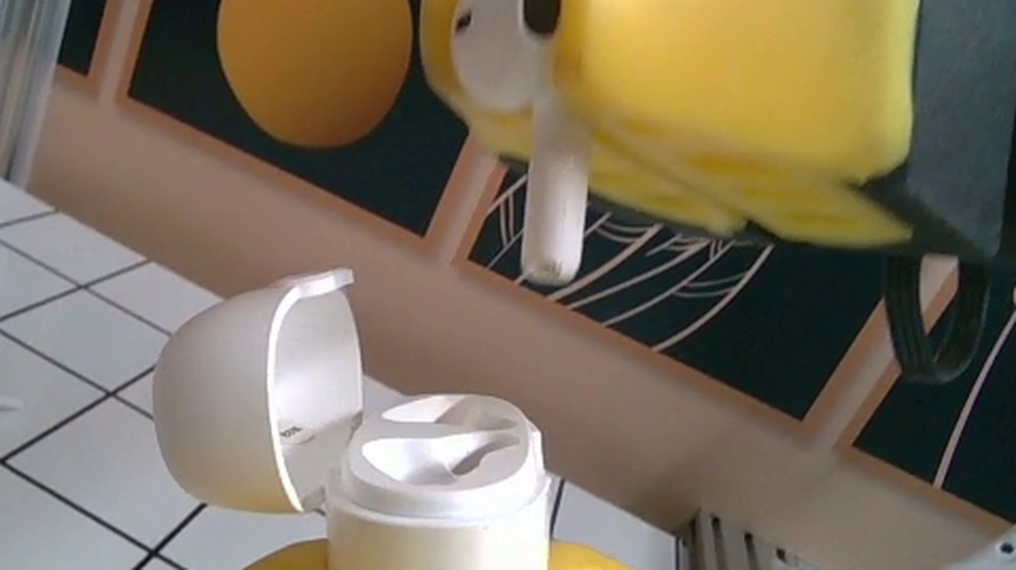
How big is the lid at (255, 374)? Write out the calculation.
True size ≈ 2.2 cm
Endpoints: (247, 293), (271, 512)
Size in pixels = √((271 − 247)² + (512 − 293)²) = 220 px
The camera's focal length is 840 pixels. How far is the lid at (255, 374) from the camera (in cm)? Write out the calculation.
Distance = focal length × true size / size in pixels = 840 × 2.2 / 220 = 8.4 cm
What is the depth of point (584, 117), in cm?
8.2
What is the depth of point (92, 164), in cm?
79.8
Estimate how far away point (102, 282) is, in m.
0.673
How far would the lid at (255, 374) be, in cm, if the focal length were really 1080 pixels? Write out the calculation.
Distance = focal length × true size / size in pixels = 1080 × 2.2 / 220 = 10.8 cm
